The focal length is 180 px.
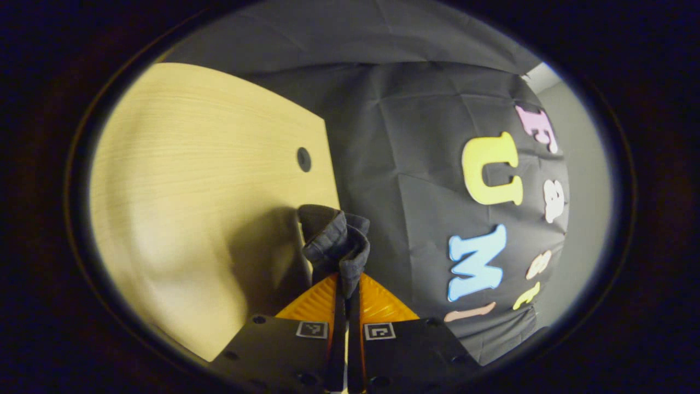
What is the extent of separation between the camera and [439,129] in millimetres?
613

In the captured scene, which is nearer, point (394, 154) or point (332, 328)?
point (332, 328)

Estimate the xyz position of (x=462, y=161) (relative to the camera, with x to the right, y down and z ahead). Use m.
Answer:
(0.471, -0.190, 0.605)

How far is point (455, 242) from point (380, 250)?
33.4 cm

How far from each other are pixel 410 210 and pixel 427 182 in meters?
0.144

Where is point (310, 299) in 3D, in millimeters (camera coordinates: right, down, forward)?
(-24, 68, 90)

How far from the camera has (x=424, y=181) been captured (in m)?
0.651

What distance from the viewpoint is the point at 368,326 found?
60 mm

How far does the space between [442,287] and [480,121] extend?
90.6cm

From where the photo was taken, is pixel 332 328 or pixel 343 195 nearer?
pixel 332 328

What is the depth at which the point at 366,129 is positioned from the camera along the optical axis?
27.51 inches

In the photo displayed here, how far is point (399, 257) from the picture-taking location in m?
0.696

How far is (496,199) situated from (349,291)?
2.617 feet

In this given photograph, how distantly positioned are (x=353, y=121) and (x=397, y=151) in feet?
0.831

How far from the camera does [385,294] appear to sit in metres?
0.096

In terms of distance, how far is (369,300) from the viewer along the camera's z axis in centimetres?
9.0

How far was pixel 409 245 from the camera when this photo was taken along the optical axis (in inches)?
26.84

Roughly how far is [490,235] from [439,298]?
45.2cm

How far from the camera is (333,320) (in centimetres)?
6.8

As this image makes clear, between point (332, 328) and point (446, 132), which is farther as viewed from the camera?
point (446, 132)

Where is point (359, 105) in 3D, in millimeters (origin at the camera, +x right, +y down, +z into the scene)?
(44, -501, 701)
